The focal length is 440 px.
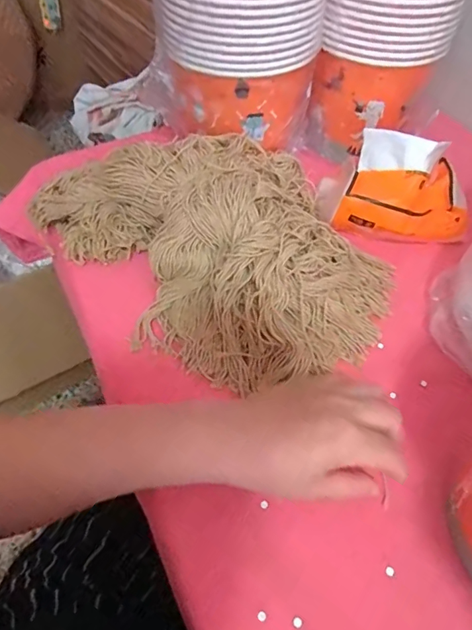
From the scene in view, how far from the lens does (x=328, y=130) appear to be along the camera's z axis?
0.564 m

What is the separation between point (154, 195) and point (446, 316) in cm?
29.7

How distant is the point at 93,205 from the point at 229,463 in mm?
301

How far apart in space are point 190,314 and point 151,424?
0.433ft

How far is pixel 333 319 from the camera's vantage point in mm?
396

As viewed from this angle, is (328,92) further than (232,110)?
Yes

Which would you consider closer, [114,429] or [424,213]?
[114,429]

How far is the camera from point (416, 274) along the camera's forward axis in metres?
0.458

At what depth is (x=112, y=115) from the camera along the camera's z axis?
1010mm

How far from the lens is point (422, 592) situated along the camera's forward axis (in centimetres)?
29.0

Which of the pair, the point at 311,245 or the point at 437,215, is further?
the point at 437,215

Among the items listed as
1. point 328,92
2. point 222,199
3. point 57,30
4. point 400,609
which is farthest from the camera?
point 57,30

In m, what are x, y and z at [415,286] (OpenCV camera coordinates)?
(0.183, -0.029, 0.449)

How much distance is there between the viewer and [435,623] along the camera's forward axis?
11.03 inches

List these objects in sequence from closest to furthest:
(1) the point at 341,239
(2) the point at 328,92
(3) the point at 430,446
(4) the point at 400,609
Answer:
(4) the point at 400,609 < (3) the point at 430,446 < (1) the point at 341,239 < (2) the point at 328,92

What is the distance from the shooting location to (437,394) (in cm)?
37.6

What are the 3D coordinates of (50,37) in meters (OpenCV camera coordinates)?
(-0.698, -1.044, 1.658)

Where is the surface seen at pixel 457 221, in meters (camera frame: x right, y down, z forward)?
(0.232, -0.098, 0.462)

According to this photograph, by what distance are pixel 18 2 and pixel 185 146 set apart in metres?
1.636

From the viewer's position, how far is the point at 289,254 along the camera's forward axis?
38.5 cm

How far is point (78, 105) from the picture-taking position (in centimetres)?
107.4

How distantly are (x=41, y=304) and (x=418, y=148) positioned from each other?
30.09 inches

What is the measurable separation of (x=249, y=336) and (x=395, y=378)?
0.134 m
